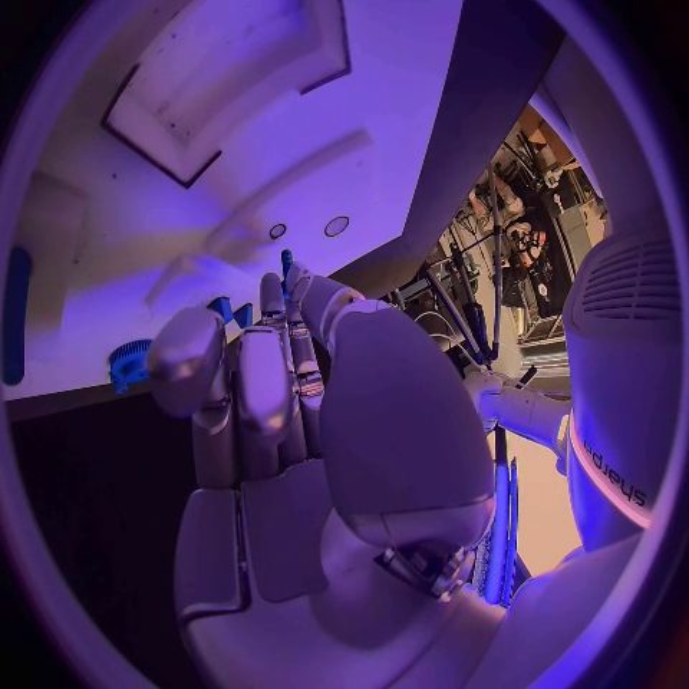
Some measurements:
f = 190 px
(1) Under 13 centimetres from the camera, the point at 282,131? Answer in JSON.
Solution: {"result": true}
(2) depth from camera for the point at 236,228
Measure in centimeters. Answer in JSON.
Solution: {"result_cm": 10.1}
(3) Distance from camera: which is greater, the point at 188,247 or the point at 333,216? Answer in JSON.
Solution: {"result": "point at 333,216"}
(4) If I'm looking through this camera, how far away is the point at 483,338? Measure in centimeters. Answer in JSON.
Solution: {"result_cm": 56.9}
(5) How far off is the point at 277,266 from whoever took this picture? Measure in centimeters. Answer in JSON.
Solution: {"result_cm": 16.1}
